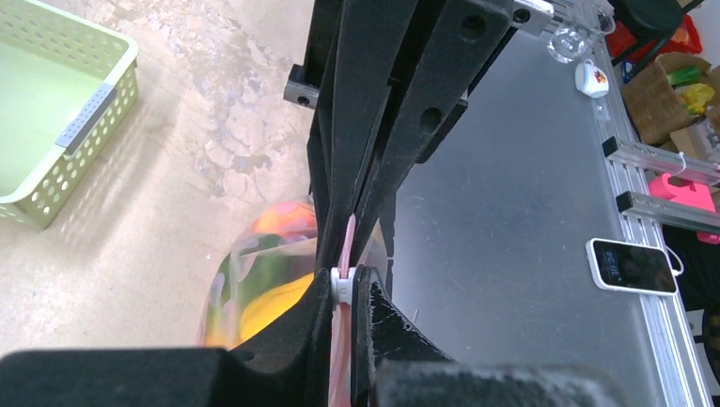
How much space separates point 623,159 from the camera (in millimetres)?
710

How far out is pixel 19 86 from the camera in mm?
460

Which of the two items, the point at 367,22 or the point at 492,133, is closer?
the point at 367,22

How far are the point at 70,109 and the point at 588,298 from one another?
70.6cm

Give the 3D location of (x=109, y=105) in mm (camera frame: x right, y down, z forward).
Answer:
(-250, -97, 408)

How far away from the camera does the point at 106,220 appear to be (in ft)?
1.401

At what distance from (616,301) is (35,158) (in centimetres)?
75.7

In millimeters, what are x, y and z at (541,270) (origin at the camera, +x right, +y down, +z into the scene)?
(256, 94, 558)

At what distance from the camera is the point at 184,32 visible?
562 mm

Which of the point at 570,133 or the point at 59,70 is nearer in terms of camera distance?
the point at 59,70

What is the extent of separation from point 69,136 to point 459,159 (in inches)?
18.55

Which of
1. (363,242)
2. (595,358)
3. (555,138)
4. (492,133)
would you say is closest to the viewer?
(363,242)

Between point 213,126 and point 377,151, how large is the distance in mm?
418

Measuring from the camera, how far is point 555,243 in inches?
23.06

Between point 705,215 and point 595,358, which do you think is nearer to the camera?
point 595,358

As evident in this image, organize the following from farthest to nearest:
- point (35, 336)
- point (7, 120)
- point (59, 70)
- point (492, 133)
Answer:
point (492, 133)
point (59, 70)
point (7, 120)
point (35, 336)

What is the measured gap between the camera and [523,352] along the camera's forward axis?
495 millimetres

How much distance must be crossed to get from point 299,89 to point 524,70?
2.228 feet

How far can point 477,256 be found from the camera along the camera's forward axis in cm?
53.6

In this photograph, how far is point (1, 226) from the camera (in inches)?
15.62

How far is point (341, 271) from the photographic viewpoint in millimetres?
139

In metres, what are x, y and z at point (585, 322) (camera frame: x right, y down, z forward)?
(0.310, 0.164, 0.541)

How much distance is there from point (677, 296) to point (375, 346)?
28.74 inches
